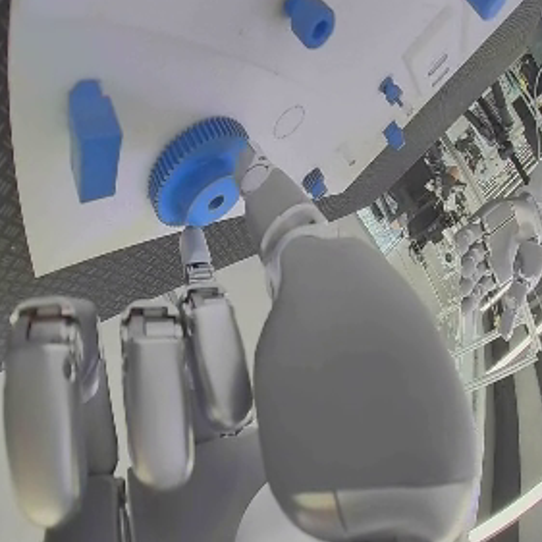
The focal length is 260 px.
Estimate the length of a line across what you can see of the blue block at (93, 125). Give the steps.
Physical size ≈ 3.1 cm
Edge pixels: (90, 79), (100, 198)
Size in the image = √((100 - 90)² + (198 - 79)²) = 119 px
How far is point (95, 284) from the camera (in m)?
0.17
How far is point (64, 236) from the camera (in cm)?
10.6
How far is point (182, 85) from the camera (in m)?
0.09
